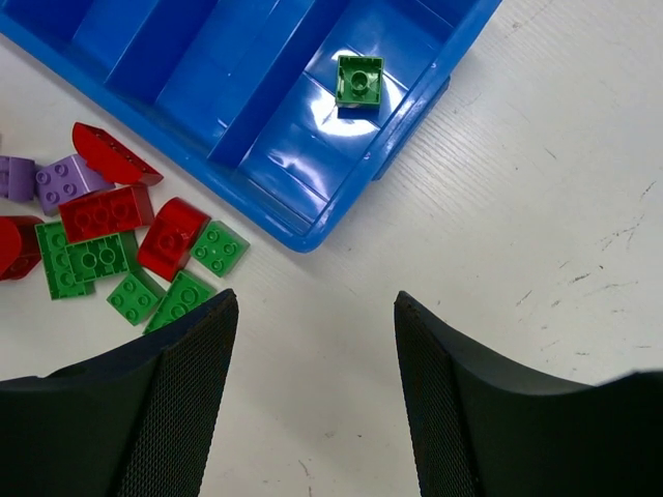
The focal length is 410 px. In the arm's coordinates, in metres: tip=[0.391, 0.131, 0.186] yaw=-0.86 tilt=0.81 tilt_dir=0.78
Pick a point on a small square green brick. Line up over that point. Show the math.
Small square green brick: pixel (139, 294)
Where the gripper would land: (340, 258)
Gap right in the picture: about -0.158 m
Gap up in the picture: about -0.029 m
Picture right, in the arm's axes = (cos(yaw), sin(yaw)) = (cos(-0.86), sin(-0.86)) = (0.652, -0.758)
Picture up, in the arm's axes = (-sin(yaw), cos(yaw)) = (0.758, 0.652)
Move = gap right * picture right + gap up * picture up = -0.158 * (0.652, -0.758) + (-0.029) * (0.758, 0.652) = (-0.125, 0.101) m
Goal = tip + move = (0.391, 0.131) + (-0.125, 0.101) = (0.266, 0.232) m
Length of the move = sqrt((-0.125)^2 + 0.101^2) = 0.161 m
Lined up to begin with (within 0.02 m)? 0.161 >= 0.02, so no
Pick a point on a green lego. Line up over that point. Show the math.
Green lego: pixel (220, 247)
Where the gripper would land: (340, 258)
Gap right in the picture: about -0.091 m
Gap up in the picture: about 0.008 m
Picture right, in the arm's axes = (cos(yaw), sin(yaw)) = (cos(-0.86), sin(-0.86)) = (0.652, -0.758)
Picture up, in the arm's axes = (-sin(yaw), cos(yaw)) = (0.758, 0.652)
Move = gap right * picture right + gap up * picture up = -0.091 * (0.652, -0.758) + 0.008 * (0.758, 0.652) = (-0.053, 0.074) m
Goal = tip + move = (0.391, 0.131) + (-0.053, 0.074) = (0.338, 0.205) m
Length of the move = sqrt((-0.053)^2 + 0.074^2) = 0.091 m
Lined up to begin with (within 0.02 m)? 0.091 >= 0.02, so no
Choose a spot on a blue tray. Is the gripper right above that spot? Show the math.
Blue tray: pixel (224, 83)
Where the gripper would land: (340, 258)
Gap right in the picture: about -0.089 m
Gap up in the picture: about 0.134 m
Picture right, in the arm's axes = (cos(yaw), sin(yaw)) = (cos(-0.86), sin(-0.86)) = (0.652, -0.758)
Picture up, in the arm's axes = (-sin(yaw), cos(yaw)) = (0.758, 0.652)
Move = gap right * picture right + gap up * picture up = -0.089 * (0.652, -0.758) + 0.134 * (0.758, 0.652) = (0.044, 0.155) m
Goal = tip + move = (0.391, 0.131) + (0.044, 0.155) = (0.435, 0.286) m
Length of the move = sqrt(0.044^2 + 0.155^2) = 0.161 m
Lined up (within 0.02 m)? 0.161 >= 0.02, so no
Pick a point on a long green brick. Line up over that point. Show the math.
Long green brick: pixel (63, 287)
Where the gripper would land: (340, 258)
Gap right in the picture: about -0.231 m
Gap up in the picture: about -0.027 m
Picture right, in the arm's axes = (cos(yaw), sin(yaw)) = (cos(-0.86), sin(-0.86)) = (0.652, -0.758)
Picture up, in the arm's axes = (-sin(yaw), cos(yaw)) = (0.758, 0.652)
Move = gap right * picture right + gap up * picture up = -0.231 * (0.652, -0.758) + (-0.027) * (0.758, 0.652) = (-0.171, 0.157) m
Goal = tip + move = (0.391, 0.131) + (-0.171, 0.157) = (0.220, 0.288) m
Length of the move = sqrt((-0.171)^2 + 0.157^2) = 0.232 m
Lined up to begin with (within 0.02 m)? 0.232 >= 0.02, so no
